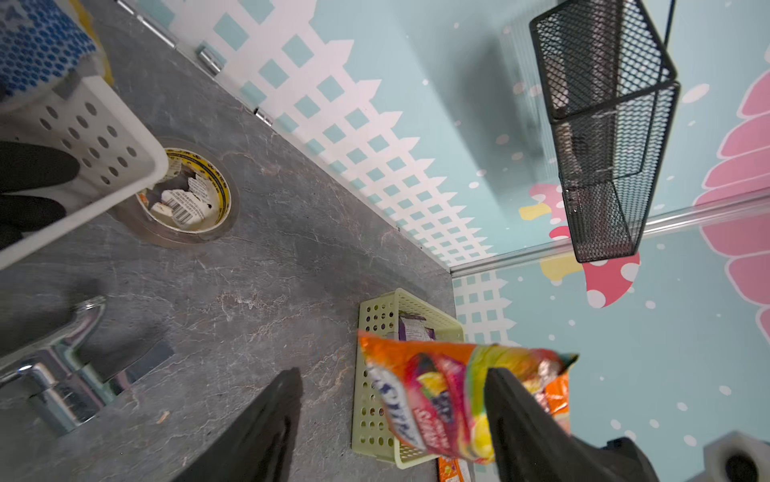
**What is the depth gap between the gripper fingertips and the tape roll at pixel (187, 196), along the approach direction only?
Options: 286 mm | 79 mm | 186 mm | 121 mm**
186 mm

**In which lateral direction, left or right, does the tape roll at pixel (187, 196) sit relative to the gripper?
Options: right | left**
left

